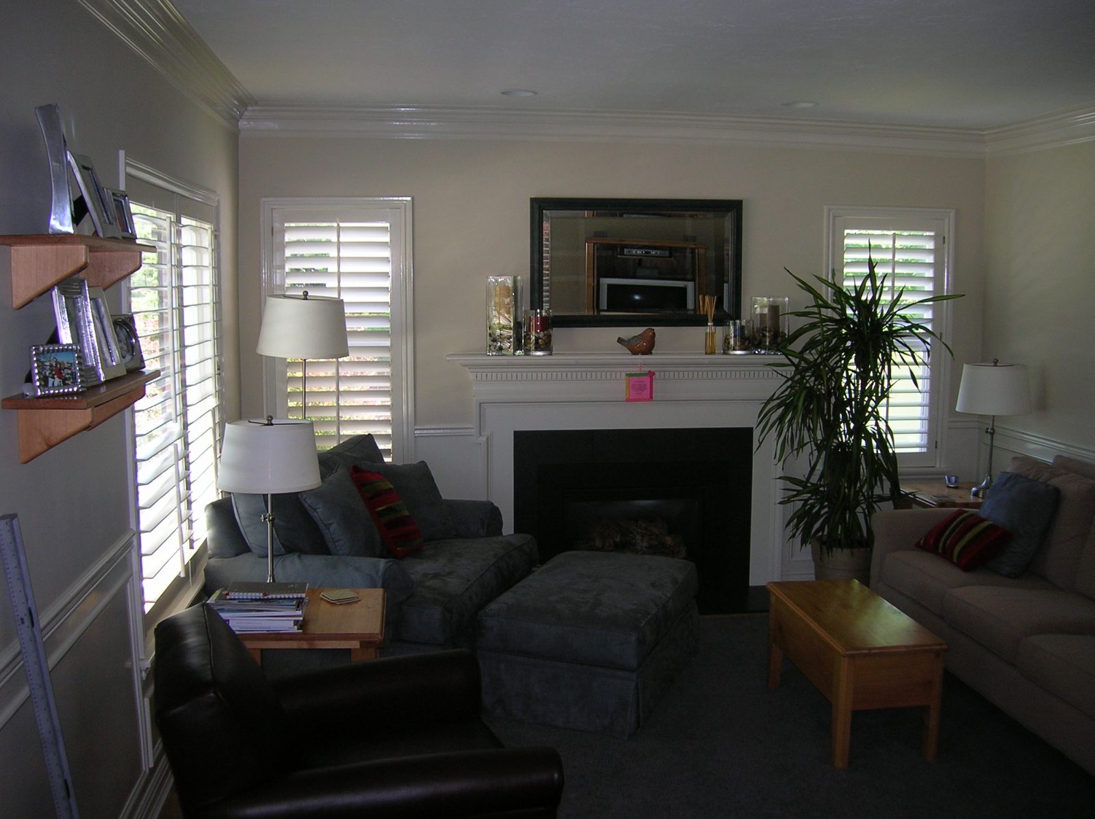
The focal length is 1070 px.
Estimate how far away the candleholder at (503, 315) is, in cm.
546.5
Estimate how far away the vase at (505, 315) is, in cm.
546.5
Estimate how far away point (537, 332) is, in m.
5.43
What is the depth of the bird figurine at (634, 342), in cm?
528.2
